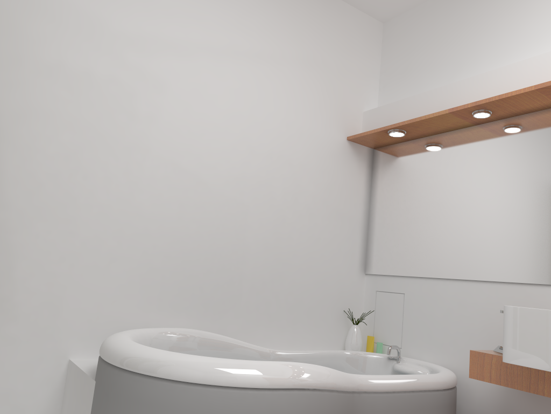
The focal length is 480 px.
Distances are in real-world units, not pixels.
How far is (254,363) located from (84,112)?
1.46 metres

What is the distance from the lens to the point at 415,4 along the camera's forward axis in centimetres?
329

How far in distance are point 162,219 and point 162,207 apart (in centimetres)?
6

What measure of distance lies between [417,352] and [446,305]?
13.3 inches

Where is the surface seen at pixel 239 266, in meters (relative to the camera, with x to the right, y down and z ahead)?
(-0.20, 0.34, 2.71)

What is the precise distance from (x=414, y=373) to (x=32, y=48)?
98.5 inches

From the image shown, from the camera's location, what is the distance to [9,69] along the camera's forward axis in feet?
6.92

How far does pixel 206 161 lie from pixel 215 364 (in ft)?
4.36

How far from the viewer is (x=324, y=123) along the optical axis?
10.3 feet

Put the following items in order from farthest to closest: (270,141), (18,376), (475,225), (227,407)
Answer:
(270,141)
(475,225)
(18,376)
(227,407)

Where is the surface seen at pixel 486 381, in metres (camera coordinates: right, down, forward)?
(0.92, 0.76, 2.09)

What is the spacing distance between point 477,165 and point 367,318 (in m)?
1.21

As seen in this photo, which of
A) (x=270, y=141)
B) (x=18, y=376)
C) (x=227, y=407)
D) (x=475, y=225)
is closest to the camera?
(x=227, y=407)

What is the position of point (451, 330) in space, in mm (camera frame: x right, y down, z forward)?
(985, 687, 2668)

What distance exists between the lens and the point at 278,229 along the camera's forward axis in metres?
2.88

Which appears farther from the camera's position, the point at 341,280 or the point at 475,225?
the point at 341,280

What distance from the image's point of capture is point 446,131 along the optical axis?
289 cm

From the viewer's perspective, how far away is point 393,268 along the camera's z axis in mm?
3071

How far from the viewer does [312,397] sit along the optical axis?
1647mm

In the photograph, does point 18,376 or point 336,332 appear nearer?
point 18,376

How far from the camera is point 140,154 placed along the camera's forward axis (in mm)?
2420

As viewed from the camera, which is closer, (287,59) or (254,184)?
(254,184)

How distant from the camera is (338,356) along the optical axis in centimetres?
277
